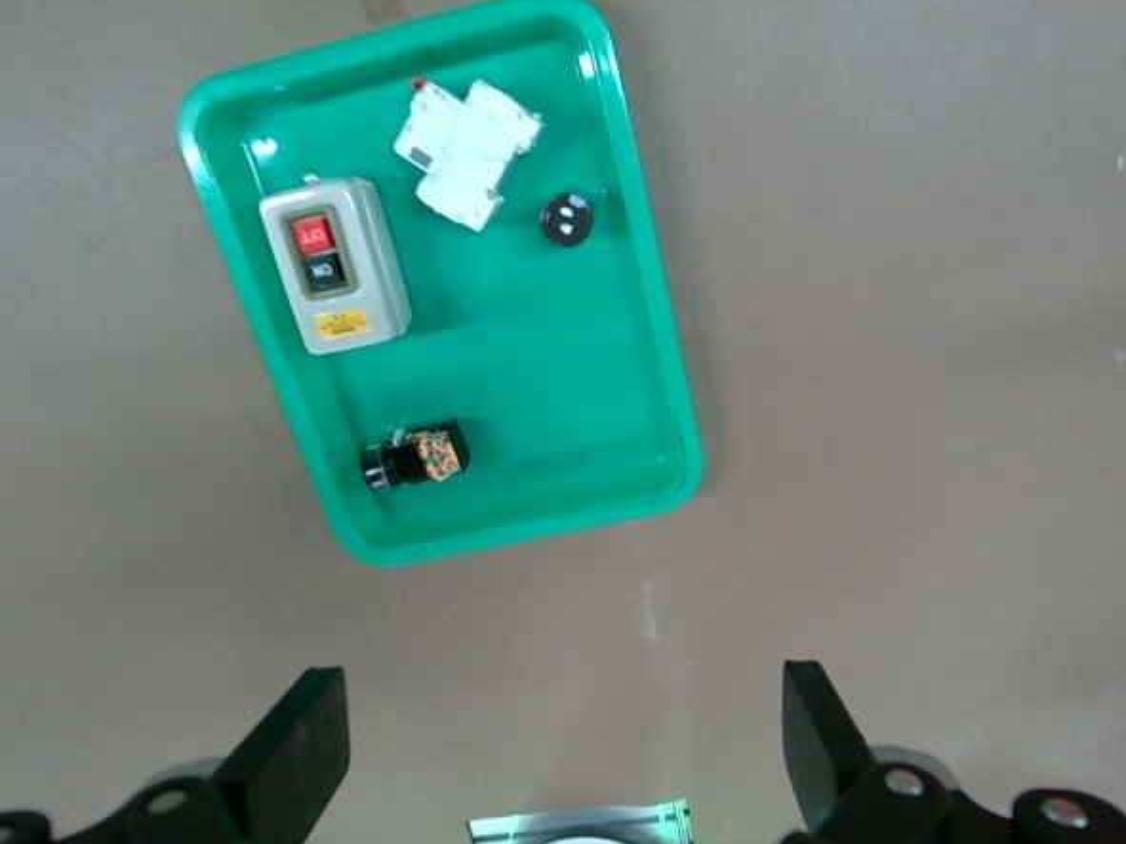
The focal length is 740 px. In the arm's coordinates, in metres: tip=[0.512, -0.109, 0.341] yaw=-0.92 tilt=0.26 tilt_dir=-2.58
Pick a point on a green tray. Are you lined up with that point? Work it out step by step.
Green tray: pixel (540, 343)
Where the gripper would land: (611, 312)
Offset right in the image: about -0.049 m
Offset up in the image: about -0.022 m
Image right, in the arm's axes = (cos(yaw), sin(yaw)) = (cos(-0.92), sin(-0.92)) = (0.606, -0.796)
Image up, in the arm's axes = (-sin(yaw), cos(yaw)) = (0.796, 0.606)
Move = offset right * image right + offset up * image up = -0.049 * (0.606, -0.796) + (-0.022) * (0.796, 0.606) = (-0.047, 0.026) m
Goal = tip + move = (0.512, -0.109) + (-0.047, 0.026) = (0.465, -0.083) m
Distance to move = sqrt((-0.047)^2 + 0.026^2) = 0.054 m
Lined up (within 0.02 m)? 0.054 >= 0.02, so no
